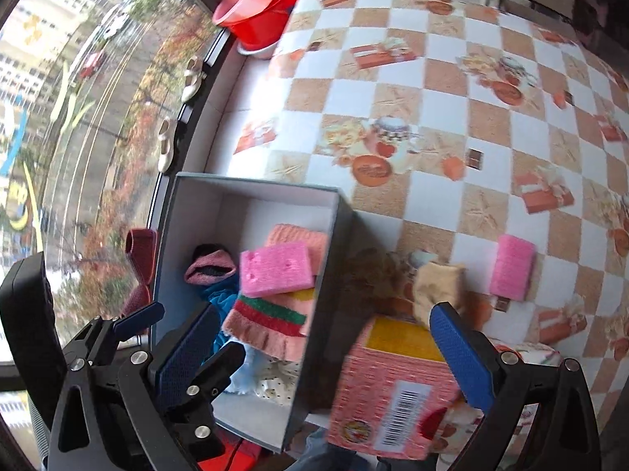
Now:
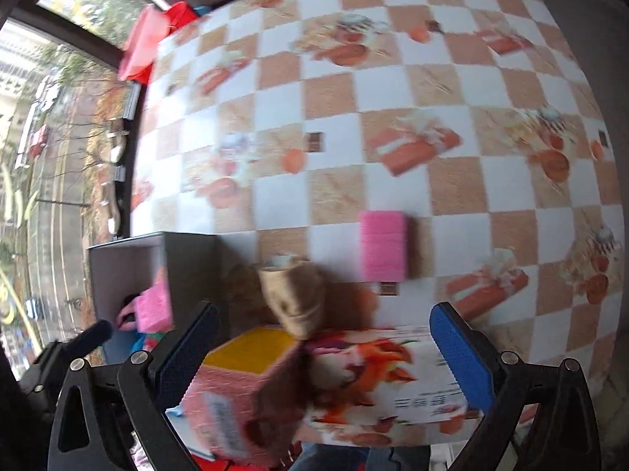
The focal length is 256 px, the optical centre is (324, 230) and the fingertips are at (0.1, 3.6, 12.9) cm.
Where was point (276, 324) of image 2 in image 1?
[398, 317]
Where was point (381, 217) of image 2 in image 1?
[520, 244]
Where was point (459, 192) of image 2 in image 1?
[564, 242]
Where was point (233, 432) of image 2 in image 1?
[402, 423]
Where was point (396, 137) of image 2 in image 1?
[535, 182]
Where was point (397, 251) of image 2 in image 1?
[524, 276]
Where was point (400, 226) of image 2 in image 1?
[530, 256]
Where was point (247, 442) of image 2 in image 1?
[413, 434]
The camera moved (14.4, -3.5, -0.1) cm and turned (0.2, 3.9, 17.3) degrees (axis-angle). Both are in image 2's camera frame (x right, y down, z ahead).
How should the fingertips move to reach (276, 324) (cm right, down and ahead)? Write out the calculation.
In image 1: (398, 317)
Lens distortion: too large to triangulate
Depth ≈ 28.3 cm
Right of the camera ≈ -5.7 cm
Down from the camera ≈ 11.1 cm
Offset = (right, down, depth) − fingertips = (-5.7, 11.1, 28.3) − (0.1, 3.6, 12.9) = (-5.8, 7.5, 15.4) cm
Is that point where the fingertips would close? no
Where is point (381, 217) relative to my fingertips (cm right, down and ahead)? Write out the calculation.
In image 1: (520, 244)
Lens distortion: too large to triangulate
Depth ≈ 24.1 cm
Right of the camera = (x − centre x) × depth / focal length = (381 − 324) × 24.1 / 256 = 5.4 cm
Down from the camera = (y − centre y) × depth / focal length = (217 − 230) × 24.1 / 256 = -1.2 cm
Offset = (right, down, depth) − fingertips = (5.4, -1.2, 24.1) − (0.1, 3.6, 12.9) = (5.3, -4.8, 11.2) cm
Is that point where the fingertips would close? no
